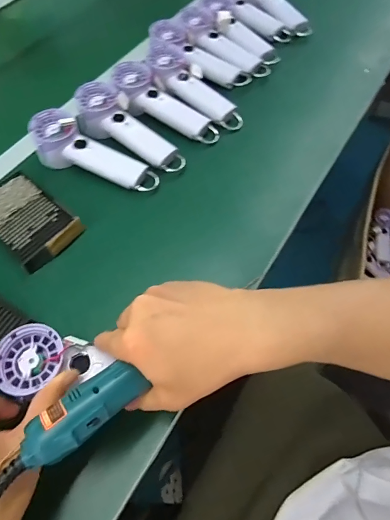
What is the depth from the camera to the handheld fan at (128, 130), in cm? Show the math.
Opposite edges: (82, 84), (177, 172)
True span across the line of sight ≈ 19.2 cm
Apparent span = √((177 − 82)² + (172 − 84)²) = 129 px
Focal length ≈ 360 px
Depth = focal length × true span / apparent span = 360 × 19.2 / 129 = 53.6 cm
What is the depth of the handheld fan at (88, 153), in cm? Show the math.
Opposite edges: (33, 115), (148, 192)
True span across the line of sight ≈ 19.9 cm
Apparent span = √((148 − 33)² + (192 − 115)²) = 138 px
Depth = focal length × true span / apparent span = 360 × 19.9 / 138 = 51.9 cm
